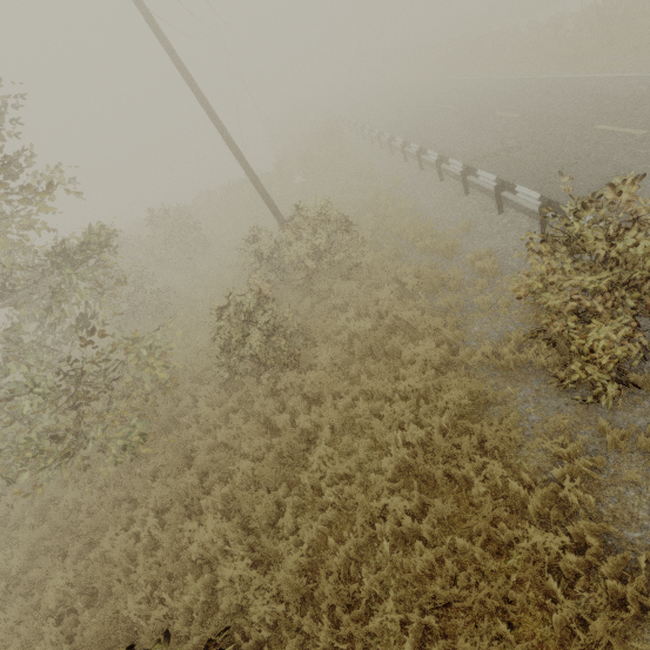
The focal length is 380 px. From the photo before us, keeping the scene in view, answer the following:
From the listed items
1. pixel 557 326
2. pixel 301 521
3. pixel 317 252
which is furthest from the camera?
pixel 317 252

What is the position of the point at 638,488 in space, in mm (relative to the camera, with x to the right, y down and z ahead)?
(3841, 1999, 4890)

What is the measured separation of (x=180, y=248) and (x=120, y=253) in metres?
3.80

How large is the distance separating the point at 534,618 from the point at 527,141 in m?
13.8

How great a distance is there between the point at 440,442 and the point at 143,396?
6057 millimetres

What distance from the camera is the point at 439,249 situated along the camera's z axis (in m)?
10.1

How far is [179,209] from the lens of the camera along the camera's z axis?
18.6 metres

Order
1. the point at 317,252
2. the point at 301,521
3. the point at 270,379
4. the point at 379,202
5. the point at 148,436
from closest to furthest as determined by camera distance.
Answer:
the point at 301,521
the point at 148,436
the point at 270,379
the point at 317,252
the point at 379,202

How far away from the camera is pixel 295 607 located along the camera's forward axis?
5497mm

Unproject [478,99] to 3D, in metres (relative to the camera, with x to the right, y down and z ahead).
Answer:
(7.88, -11.65, 19.54)

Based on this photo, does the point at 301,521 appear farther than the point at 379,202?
No

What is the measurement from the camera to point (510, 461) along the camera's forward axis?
5.87 meters

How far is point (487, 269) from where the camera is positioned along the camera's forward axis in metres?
8.97

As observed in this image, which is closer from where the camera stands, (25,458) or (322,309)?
(25,458)

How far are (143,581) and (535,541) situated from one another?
6.07 m

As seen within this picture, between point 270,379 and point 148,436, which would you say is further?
point 270,379

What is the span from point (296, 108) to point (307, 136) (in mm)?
19037

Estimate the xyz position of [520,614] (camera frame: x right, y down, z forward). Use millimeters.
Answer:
(2246, 3343, 4571)

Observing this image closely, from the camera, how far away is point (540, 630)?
440 cm

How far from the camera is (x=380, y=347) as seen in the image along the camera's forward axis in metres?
8.49

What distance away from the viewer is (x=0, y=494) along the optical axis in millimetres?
9384

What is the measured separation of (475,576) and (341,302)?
280 inches

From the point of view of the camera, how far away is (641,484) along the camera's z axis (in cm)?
491
